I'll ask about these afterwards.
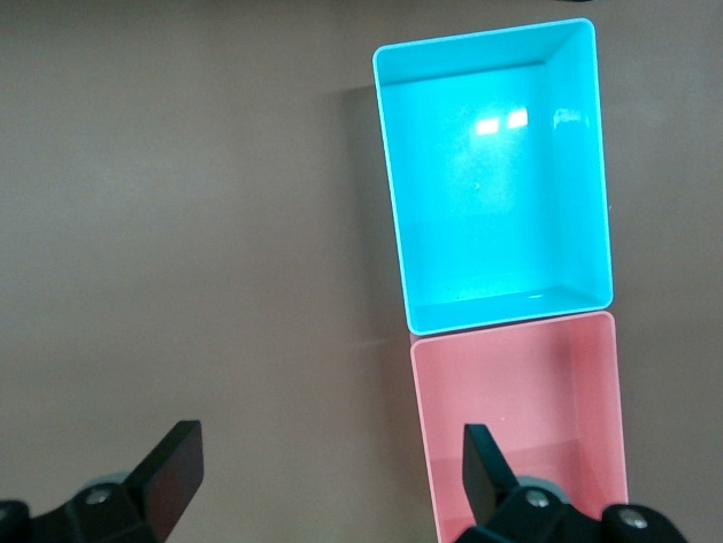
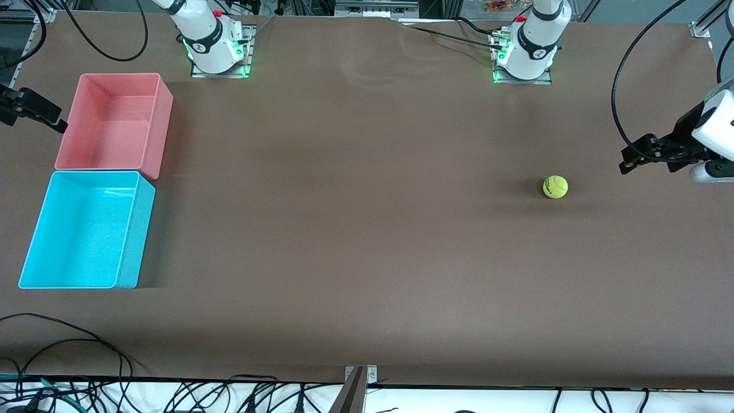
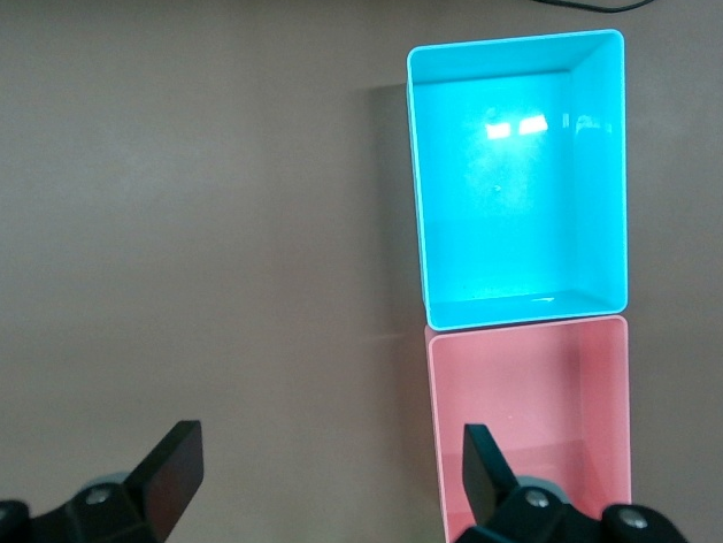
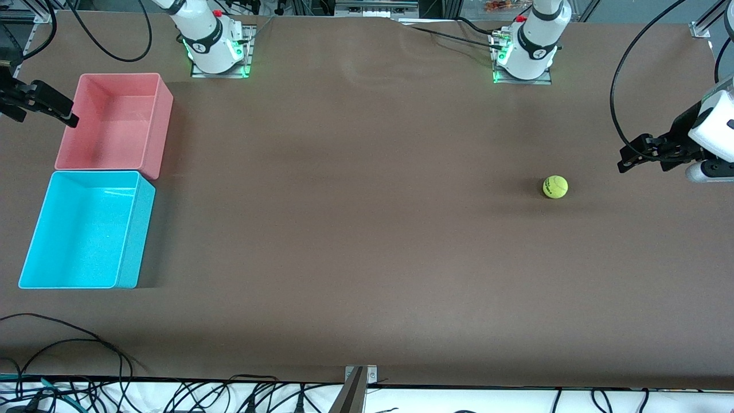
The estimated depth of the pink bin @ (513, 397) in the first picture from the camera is 619 millimeters.
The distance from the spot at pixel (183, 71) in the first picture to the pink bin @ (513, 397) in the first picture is 619 millimeters.
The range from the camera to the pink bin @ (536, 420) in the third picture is 639 millimeters.
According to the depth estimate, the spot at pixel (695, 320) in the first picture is 605 millimeters from the camera.
